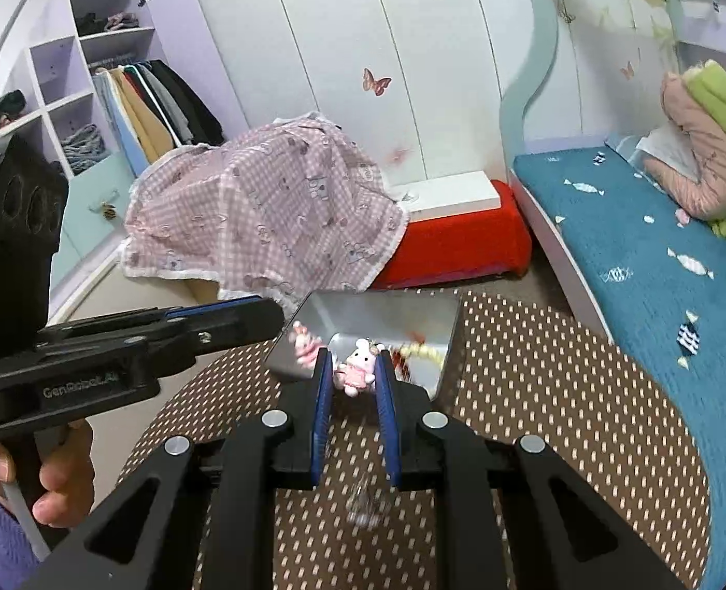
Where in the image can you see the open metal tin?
(445,348)

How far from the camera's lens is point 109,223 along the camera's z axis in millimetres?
791

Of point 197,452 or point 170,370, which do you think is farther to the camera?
point 170,370

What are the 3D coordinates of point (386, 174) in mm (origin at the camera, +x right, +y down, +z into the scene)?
(113, -555, 1404)

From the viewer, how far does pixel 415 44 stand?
99.1 centimetres

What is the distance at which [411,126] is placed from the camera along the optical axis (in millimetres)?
1240

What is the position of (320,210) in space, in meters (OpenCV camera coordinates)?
(-0.147, -0.292, 1.079)

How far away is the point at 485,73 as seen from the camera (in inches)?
40.22

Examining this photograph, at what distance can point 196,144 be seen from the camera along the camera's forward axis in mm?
1096

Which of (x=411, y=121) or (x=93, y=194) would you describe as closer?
(x=93, y=194)

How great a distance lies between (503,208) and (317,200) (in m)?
0.697

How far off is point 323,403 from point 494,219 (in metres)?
1.186

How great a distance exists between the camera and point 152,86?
0.871m

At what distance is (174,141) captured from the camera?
0.965 metres

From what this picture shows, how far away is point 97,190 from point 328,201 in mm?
832

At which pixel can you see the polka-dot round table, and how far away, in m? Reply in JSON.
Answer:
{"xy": [560, 408], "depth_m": 0.207}

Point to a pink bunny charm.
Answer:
(356, 369)

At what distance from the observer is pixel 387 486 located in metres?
0.208

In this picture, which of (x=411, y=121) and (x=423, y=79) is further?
(x=411, y=121)

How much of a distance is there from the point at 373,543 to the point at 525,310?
0.251 m
